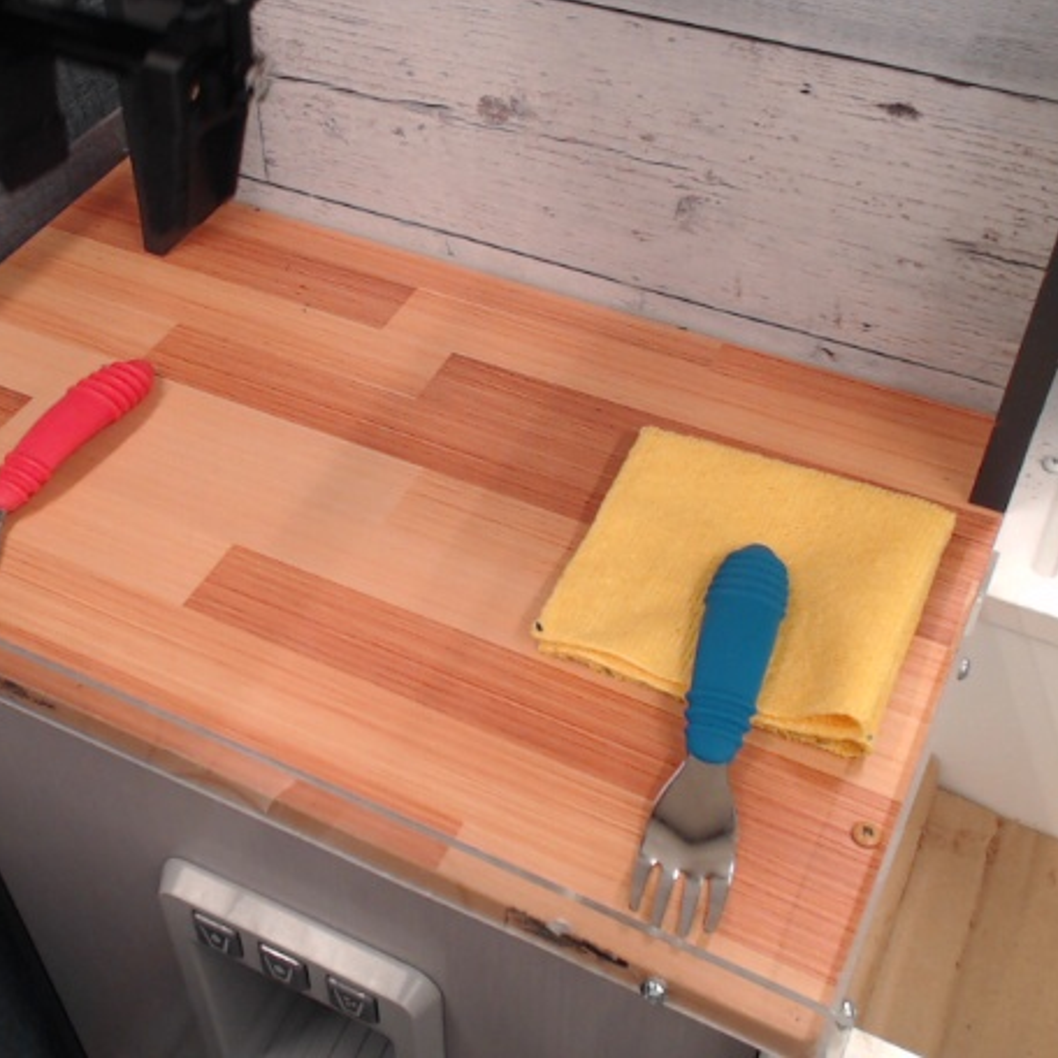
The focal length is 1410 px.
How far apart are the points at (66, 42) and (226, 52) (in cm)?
4.7
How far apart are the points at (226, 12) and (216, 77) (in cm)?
1.6
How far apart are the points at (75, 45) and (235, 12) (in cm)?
5.0
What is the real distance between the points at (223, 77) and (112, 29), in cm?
3.6
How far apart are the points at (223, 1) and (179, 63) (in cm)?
1.8
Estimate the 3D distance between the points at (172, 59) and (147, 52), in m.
0.015
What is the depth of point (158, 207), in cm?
35.3
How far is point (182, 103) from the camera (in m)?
0.328
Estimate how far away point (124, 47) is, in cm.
33.7
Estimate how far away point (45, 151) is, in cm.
38.9
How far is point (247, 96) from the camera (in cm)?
33.1
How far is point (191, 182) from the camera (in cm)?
34.4
